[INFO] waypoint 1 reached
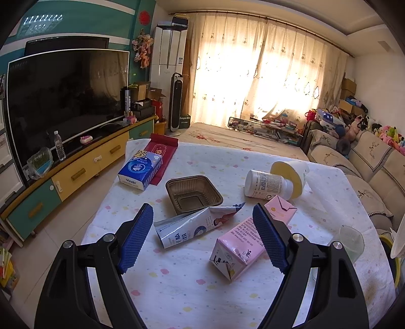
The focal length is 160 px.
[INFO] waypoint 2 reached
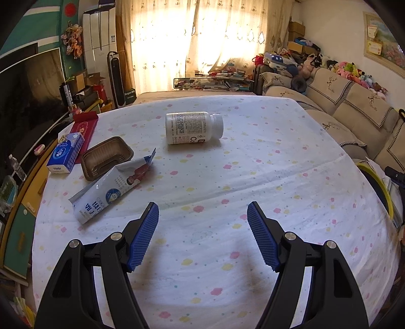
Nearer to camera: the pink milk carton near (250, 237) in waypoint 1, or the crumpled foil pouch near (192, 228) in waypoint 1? the pink milk carton
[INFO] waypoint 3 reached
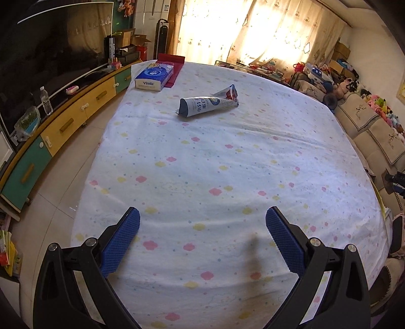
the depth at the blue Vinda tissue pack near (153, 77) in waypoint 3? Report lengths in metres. 0.24 m
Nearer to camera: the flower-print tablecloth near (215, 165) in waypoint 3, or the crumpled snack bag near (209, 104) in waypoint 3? the flower-print tablecloth
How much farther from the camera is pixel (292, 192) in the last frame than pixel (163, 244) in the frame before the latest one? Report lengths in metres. 0.04 m
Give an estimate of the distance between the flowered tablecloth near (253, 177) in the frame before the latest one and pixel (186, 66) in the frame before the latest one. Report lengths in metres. 2.70 m
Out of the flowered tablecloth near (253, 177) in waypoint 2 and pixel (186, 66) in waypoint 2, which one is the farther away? pixel (186, 66) in waypoint 2
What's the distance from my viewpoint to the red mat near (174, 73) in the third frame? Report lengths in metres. 0.29 m
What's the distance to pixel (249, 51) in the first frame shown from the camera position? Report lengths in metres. 1.98 m
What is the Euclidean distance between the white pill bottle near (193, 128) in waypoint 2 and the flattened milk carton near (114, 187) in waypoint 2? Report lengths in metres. 0.13 m
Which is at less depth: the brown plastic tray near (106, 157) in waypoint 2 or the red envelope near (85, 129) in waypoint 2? the brown plastic tray
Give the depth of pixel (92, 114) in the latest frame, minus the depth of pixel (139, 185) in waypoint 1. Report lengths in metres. 1.03 m
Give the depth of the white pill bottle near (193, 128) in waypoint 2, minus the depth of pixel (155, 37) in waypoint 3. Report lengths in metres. -1.35 m
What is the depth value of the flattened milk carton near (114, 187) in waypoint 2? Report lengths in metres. 0.15 m
